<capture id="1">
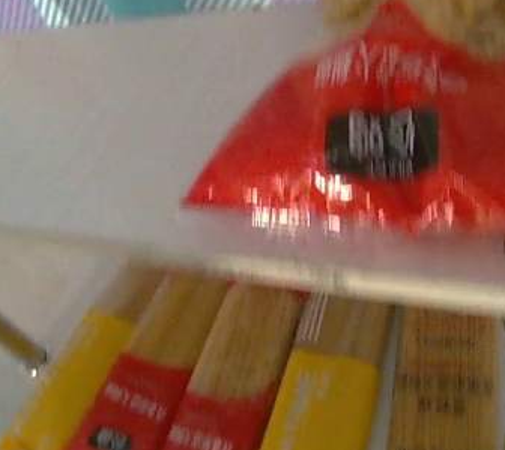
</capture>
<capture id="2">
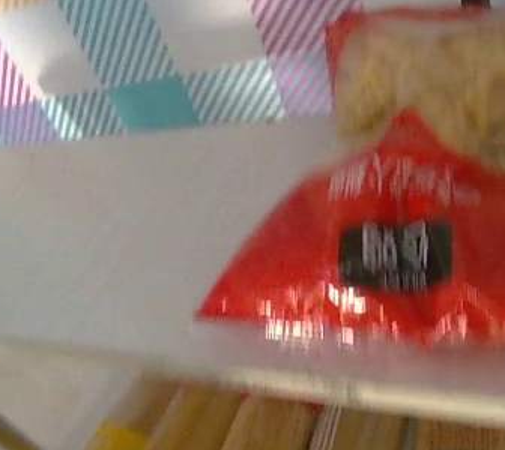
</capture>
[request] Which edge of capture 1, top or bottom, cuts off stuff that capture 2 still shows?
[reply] top
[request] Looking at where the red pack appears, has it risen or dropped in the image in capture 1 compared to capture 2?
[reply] risen
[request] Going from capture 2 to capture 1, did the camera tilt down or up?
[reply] down
